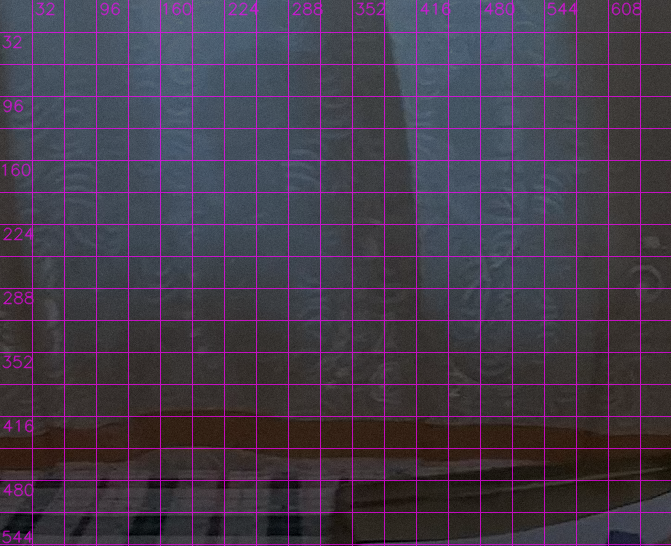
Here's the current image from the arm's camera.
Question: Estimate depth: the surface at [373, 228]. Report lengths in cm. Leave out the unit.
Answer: 38

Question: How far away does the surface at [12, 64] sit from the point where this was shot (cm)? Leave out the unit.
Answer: 32

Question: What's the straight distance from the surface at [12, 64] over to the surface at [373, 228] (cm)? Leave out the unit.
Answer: 26

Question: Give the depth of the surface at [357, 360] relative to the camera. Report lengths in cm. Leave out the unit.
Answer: 40

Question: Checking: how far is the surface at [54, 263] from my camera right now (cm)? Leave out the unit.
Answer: 35

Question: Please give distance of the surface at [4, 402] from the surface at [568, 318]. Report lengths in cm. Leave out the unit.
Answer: 43

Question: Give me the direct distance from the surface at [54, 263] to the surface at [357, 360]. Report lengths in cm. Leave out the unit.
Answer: 22

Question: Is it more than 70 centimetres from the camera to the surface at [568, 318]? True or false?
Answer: false

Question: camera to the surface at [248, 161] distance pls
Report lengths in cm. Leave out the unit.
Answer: 39

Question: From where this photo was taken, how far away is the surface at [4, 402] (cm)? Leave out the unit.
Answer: 36

